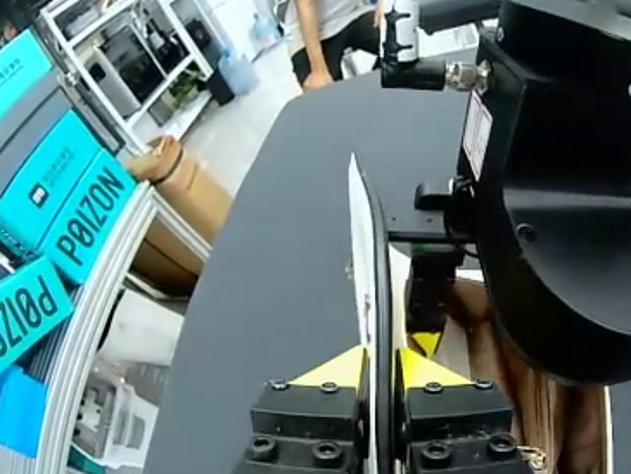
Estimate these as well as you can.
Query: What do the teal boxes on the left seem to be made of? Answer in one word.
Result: Cardboard
Query: Does the spot at pixel (70, 296) appear closer to the camera than the black table at (263, 310) in this picture? Answer yes or no.
Result: no
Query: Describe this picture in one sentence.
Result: A gripper with yellow-tipped jaws holds a thin black and white item over a dark grey table, with teal boxes on the left and a person in the background.
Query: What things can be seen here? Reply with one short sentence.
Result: There are teal boxes, a dark table, a gripper, a black robot part, white shelves, a brown cardboard container and part of a person.
